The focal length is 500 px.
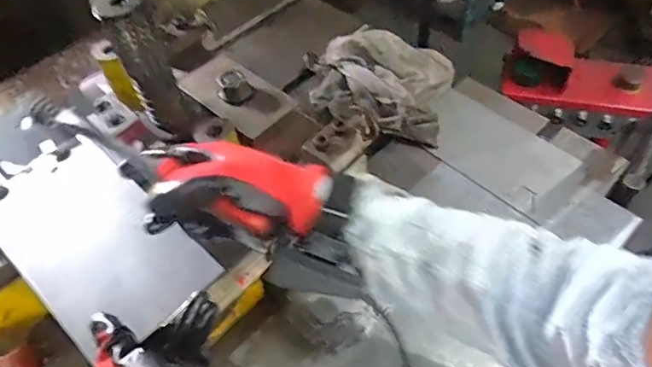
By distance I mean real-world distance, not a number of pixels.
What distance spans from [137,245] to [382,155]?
0.410 metres

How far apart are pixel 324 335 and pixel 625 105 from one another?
3.170 ft

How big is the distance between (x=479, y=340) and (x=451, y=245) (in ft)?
0.237

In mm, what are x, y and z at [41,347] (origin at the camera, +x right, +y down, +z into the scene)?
(-262, 152, 471)

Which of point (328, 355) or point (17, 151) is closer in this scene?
point (17, 151)

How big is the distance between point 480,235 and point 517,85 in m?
0.962

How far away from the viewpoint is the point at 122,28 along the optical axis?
47.6cm

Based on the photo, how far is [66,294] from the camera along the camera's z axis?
430mm

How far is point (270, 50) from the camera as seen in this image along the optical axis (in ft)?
3.057

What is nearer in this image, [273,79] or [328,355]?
[328,355]

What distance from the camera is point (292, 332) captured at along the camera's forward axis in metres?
0.586

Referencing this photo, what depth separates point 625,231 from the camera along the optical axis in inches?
25.98

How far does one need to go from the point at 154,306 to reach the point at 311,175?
0.575 feet

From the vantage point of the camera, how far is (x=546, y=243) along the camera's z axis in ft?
1.134

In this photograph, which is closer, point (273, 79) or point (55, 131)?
point (55, 131)

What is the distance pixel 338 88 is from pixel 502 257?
559 millimetres

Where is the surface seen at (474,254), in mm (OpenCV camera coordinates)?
(103, 49, 343)

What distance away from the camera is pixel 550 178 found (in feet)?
2.328

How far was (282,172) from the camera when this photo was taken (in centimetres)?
37.1

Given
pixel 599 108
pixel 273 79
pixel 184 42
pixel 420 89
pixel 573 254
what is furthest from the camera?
pixel 599 108

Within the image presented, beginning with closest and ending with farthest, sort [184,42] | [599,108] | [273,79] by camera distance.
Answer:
[184,42]
[273,79]
[599,108]

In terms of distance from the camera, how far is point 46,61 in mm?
1353

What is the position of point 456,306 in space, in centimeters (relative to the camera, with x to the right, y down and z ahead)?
(9.3, 8.8, 35.4)
